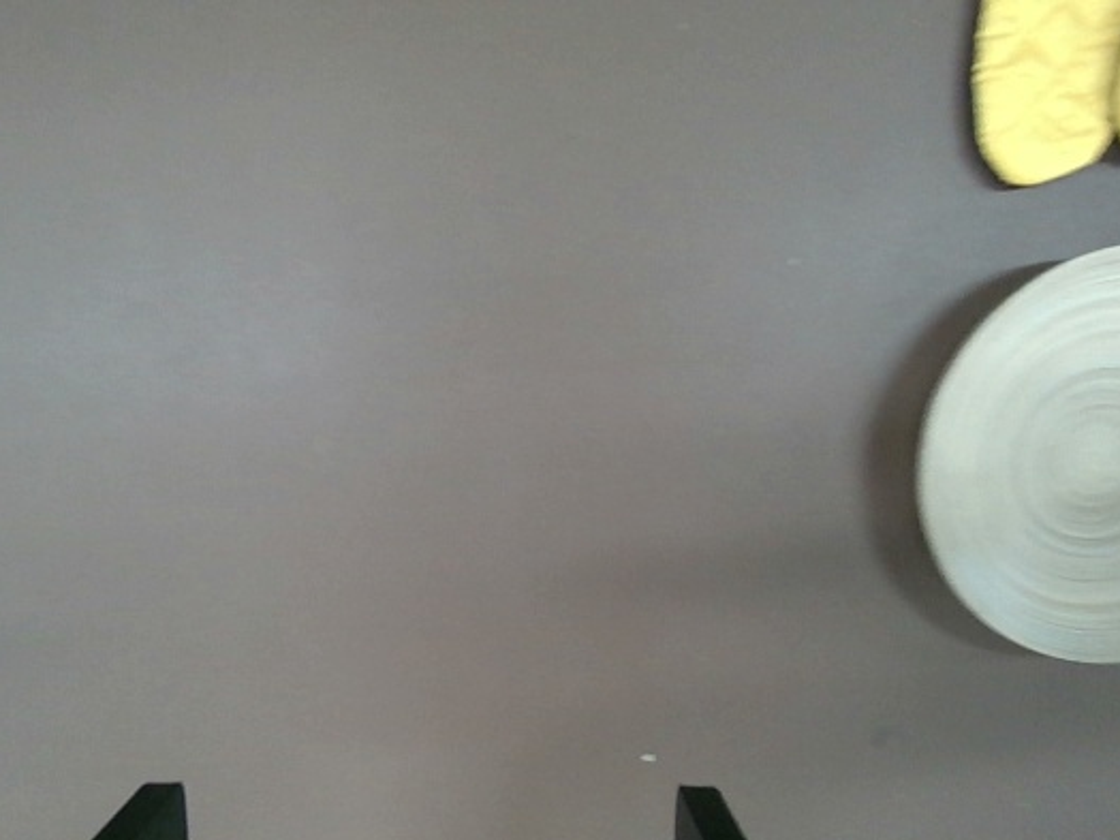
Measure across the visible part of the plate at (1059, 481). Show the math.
True size ≈ 27.2 cm
Opposite edges: (1037, 278), (1037, 650)
Size in the image = 650 - 278 = 372 px
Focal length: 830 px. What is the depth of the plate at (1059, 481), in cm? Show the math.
Depth = focal length × true size / size in the image = 830 × 27.2 / 372 = 60.7 cm
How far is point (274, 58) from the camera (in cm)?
56.8
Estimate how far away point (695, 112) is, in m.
0.578
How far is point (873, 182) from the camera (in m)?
0.589
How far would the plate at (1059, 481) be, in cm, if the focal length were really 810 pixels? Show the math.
Depth = focal length × true size / size in the image = 810 × 27.2 / 372 = 59.2 cm
